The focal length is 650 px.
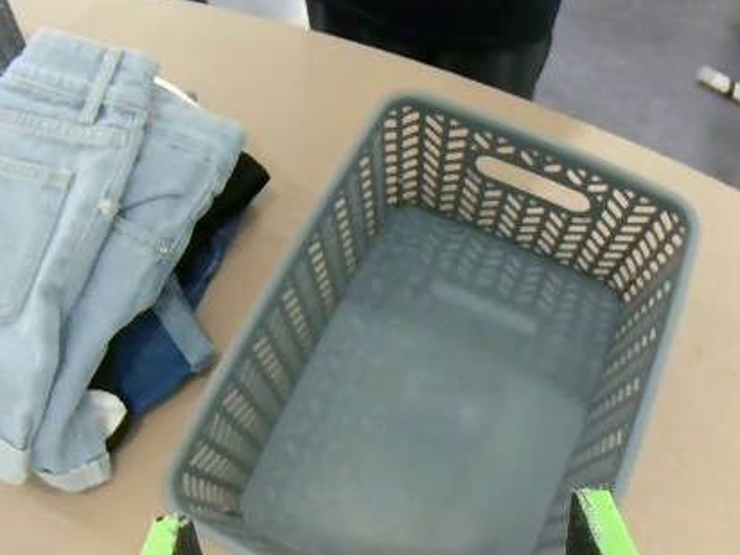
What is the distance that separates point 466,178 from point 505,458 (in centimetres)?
20.2

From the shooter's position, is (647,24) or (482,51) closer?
(482,51)

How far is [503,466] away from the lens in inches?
16.93

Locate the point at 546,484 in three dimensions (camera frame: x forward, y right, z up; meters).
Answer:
(0.423, 0.122, -0.142)

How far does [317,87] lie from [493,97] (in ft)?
0.531

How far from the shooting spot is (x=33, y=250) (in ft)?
1.279

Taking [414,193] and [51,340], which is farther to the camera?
[414,193]

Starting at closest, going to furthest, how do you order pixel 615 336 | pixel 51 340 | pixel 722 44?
pixel 51 340 → pixel 615 336 → pixel 722 44

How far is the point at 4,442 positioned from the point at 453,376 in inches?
12.42

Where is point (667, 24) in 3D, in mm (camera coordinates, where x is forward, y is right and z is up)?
(1913, 969, 874)

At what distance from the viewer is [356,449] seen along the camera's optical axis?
0.438 meters

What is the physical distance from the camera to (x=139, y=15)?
2.144 ft

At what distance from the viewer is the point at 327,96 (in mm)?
585

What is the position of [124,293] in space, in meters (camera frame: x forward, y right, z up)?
(0.400, -0.158, -0.008)

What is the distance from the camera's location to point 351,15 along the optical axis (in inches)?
30.67

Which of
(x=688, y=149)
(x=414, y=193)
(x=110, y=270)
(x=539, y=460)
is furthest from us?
(x=688, y=149)

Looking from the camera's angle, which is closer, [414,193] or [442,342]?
[442,342]

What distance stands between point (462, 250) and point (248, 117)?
232 millimetres

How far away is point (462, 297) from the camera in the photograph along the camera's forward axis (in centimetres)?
48.8

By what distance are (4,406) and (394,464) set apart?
266 millimetres

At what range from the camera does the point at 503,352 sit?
18.38 inches

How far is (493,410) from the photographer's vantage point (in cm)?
44.8

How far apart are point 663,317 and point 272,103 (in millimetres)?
392
